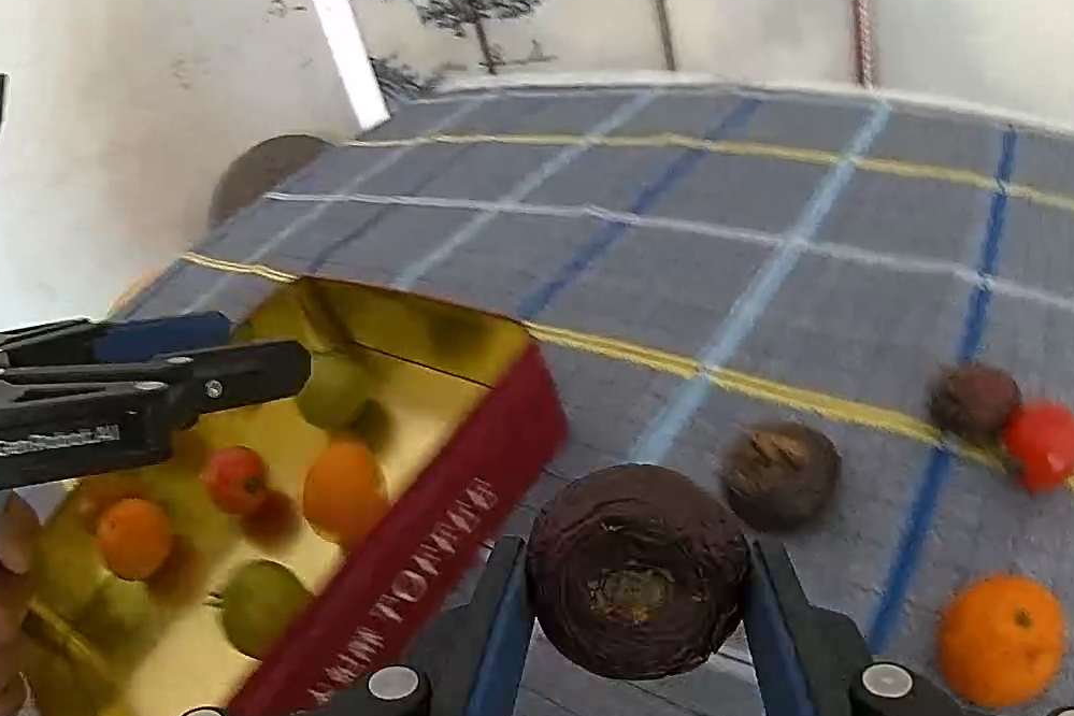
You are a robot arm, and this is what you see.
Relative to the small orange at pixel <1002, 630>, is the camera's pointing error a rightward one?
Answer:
No.
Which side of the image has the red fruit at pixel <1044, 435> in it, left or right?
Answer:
Right.
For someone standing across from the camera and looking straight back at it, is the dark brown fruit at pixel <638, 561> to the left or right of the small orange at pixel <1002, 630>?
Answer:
Right.
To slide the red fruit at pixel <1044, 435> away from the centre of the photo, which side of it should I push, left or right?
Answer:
Left.
